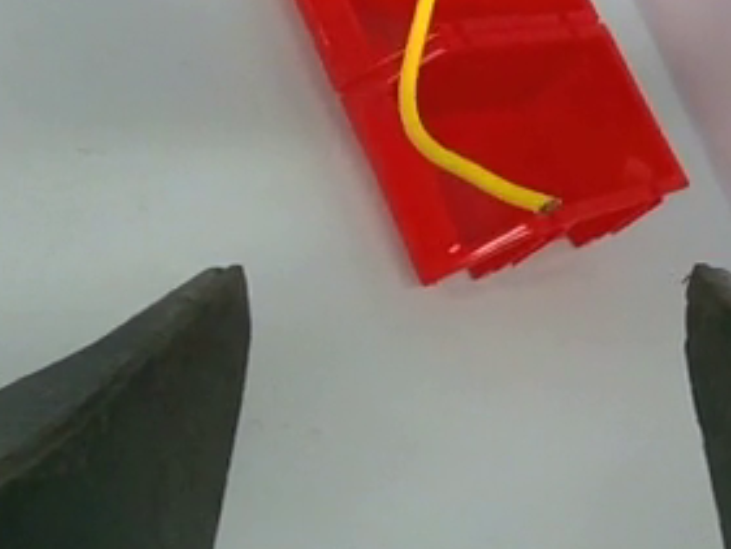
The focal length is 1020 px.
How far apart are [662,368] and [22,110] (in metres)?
0.403

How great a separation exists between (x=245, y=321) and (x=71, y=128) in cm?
39.3

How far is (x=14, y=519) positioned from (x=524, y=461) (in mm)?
502

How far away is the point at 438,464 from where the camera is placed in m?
0.535

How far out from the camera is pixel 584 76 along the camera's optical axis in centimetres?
63.8

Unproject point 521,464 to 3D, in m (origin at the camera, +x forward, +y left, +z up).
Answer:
(0.560, -0.086, -0.103)

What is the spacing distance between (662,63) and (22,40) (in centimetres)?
48.5

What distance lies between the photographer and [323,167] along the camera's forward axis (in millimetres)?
579

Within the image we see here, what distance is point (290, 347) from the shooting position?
52.3 cm

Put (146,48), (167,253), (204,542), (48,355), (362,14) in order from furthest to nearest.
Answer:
(362,14)
(146,48)
(167,253)
(48,355)
(204,542)

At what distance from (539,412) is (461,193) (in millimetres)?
138

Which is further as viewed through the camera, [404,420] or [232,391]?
[404,420]

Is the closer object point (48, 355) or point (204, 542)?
point (204, 542)

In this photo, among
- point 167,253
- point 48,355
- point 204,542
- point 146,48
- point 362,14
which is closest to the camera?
point 204,542

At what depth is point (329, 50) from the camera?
57.4cm

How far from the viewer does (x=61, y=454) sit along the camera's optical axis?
0.290 ft

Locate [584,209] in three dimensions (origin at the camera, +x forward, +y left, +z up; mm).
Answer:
(551, -120, 36)

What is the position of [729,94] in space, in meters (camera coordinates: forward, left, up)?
(0.742, -0.277, 0.136)

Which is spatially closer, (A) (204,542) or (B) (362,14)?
(A) (204,542)

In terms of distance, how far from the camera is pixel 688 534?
1.948 feet

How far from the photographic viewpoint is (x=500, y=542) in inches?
21.02

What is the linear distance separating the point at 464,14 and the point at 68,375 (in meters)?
0.618

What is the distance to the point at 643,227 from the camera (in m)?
0.686
